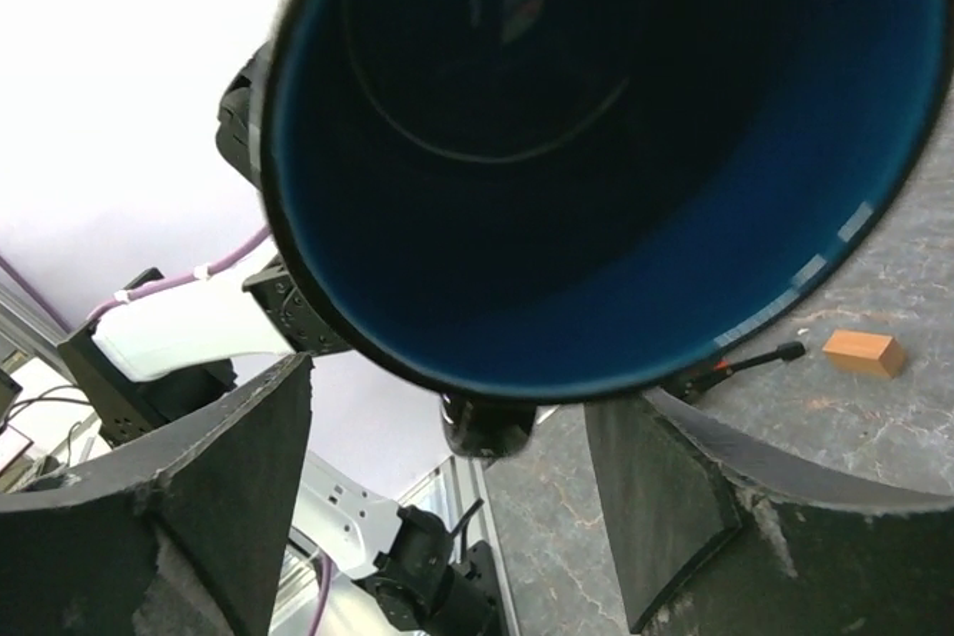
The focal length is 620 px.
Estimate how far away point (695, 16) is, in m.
0.120
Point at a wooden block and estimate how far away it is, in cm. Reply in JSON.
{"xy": [867, 353], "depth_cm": 48.8}
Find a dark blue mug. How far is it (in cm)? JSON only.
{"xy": [592, 142], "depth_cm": 14.6}
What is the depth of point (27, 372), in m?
0.791
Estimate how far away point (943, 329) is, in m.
0.484
